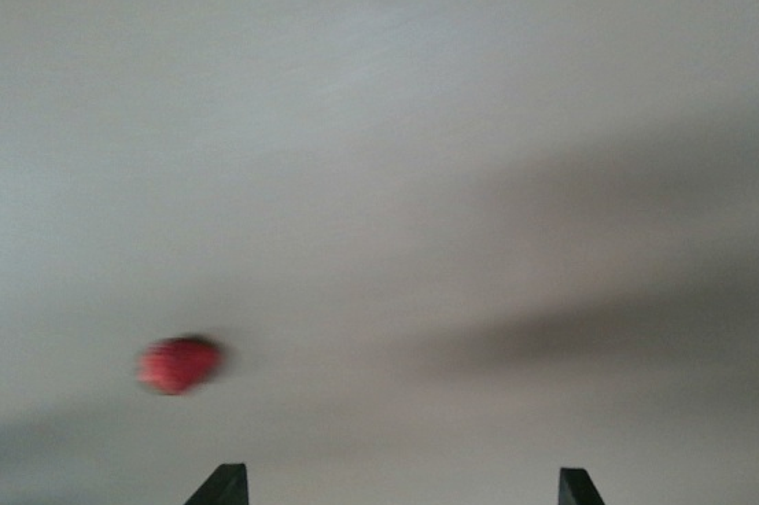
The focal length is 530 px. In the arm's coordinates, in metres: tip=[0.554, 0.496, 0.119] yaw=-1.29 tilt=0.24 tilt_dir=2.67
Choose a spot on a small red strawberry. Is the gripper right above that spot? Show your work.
Small red strawberry: pixel (179, 364)
Spot straight below the gripper: (458, 332)
Error right in the picture ≈ -0.151 m
Error up in the picture ≈ -0.019 m
Picture right, in the arm's axes = (cos(yaw), sin(yaw)) = (cos(-1.29), sin(-1.29)) = (0.277, -0.961)
Picture up, in the arm's axes = (-sin(yaw), cos(yaw)) = (0.961, 0.277)
Move = error right · picture right + error up · picture up = -0.151 · (0.277, -0.961) + (-0.019) · (0.961, 0.277) = (-0.060, 0.140) m
Goal = tip + move = (0.554, 0.496) + (-0.060, 0.140) = (0.494, 0.636) m
Length of the move = √((-0.060)² + 0.140²) = 0.152 m
Lined up (within 0.02 m)? 0.152 ≥ 0.02, so no
